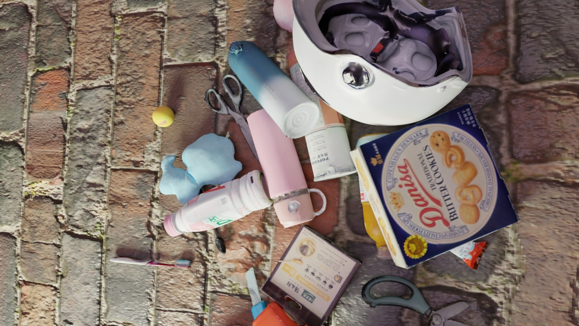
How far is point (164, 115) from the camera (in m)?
0.776
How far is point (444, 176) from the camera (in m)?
0.565
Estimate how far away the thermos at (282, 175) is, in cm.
69.8
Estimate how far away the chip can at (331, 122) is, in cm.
67.6
